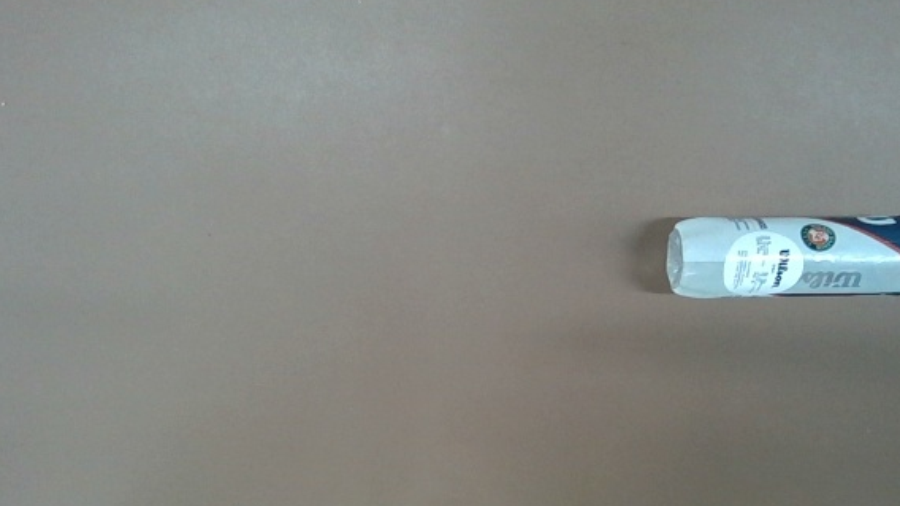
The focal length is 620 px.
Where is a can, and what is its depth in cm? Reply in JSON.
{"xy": [718, 256], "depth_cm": 54.2}
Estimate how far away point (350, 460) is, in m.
0.696
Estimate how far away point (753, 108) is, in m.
0.572
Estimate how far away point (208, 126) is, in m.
0.599
